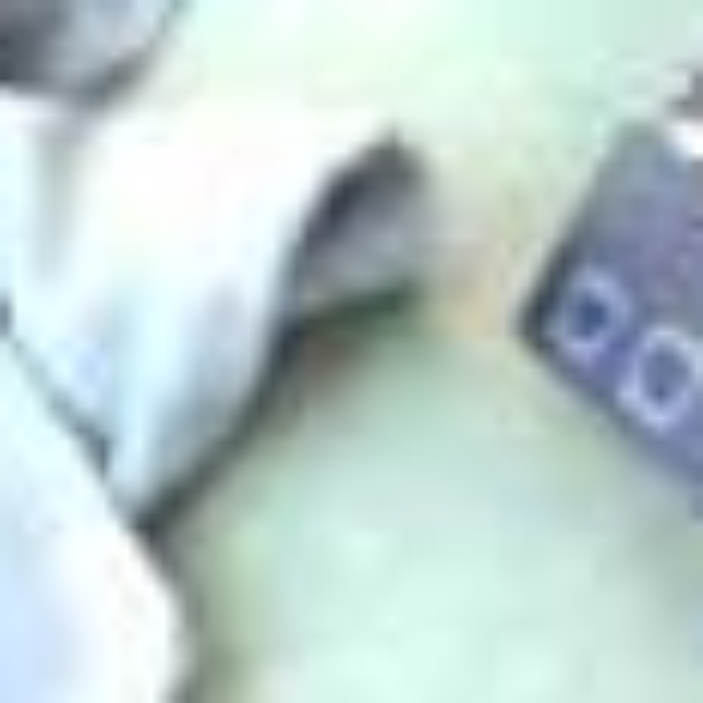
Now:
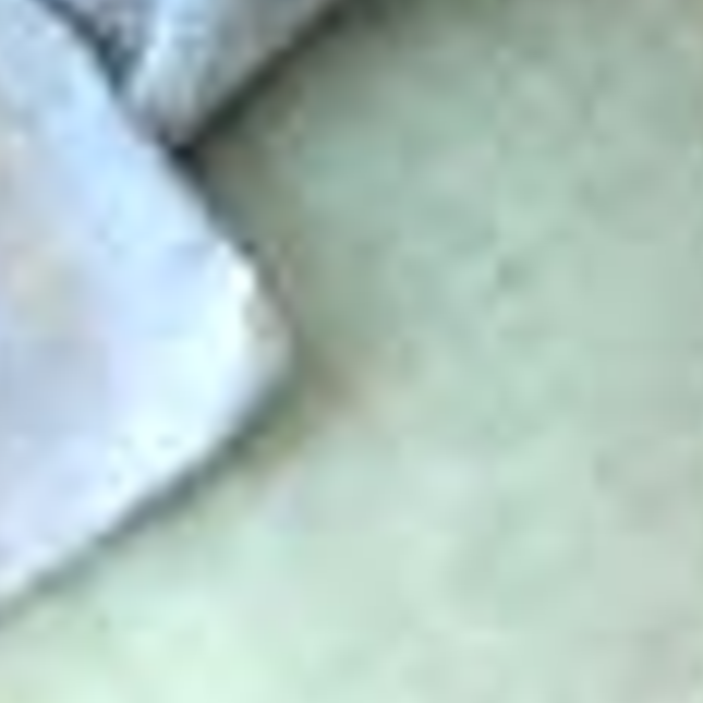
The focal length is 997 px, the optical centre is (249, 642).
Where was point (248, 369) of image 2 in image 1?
[175, 676]
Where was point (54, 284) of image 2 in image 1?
[58, 612]
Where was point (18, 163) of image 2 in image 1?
[39, 525]
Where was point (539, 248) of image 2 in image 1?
[376, 585]
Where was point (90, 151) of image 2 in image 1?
[82, 518]
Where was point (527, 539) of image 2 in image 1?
out of view
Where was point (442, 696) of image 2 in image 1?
out of view
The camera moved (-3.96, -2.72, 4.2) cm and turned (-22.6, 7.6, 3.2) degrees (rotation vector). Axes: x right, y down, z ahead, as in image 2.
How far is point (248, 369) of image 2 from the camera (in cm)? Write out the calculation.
In image 1: (175, 676)
Lens distortion: too large to triangulate
Estimated depth: about 12.6 cm
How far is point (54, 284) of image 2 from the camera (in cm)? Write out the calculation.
In image 1: (58, 612)
Lens distortion: too large to triangulate
Estimated depth: about 13.7 cm
